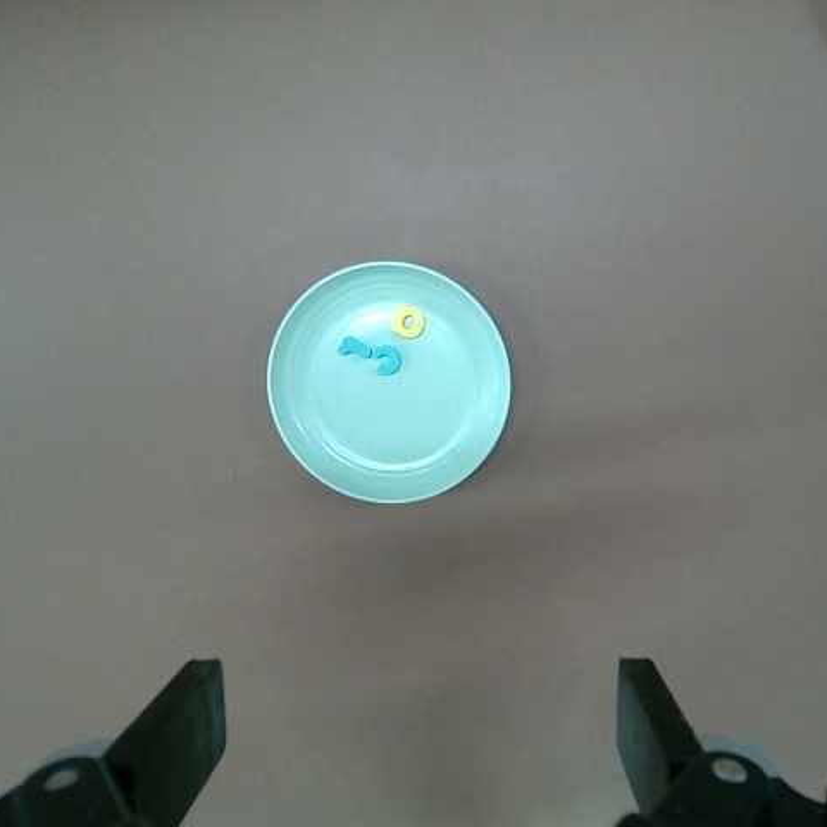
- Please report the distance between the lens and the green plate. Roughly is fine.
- 0.57 m
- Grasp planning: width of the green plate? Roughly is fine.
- 0.20 m
